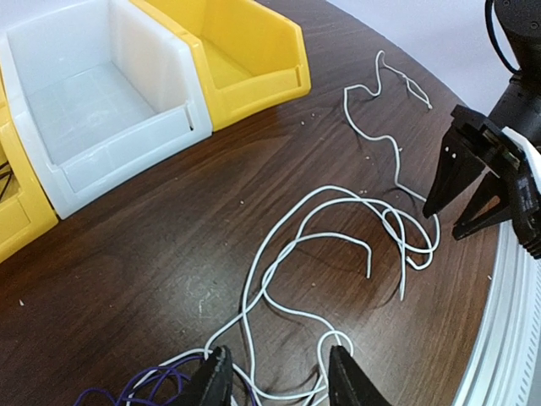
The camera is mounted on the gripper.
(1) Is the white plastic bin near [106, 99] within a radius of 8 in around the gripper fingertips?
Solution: no
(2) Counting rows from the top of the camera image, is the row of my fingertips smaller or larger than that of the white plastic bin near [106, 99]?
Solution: larger
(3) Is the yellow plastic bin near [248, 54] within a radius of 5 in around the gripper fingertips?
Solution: no
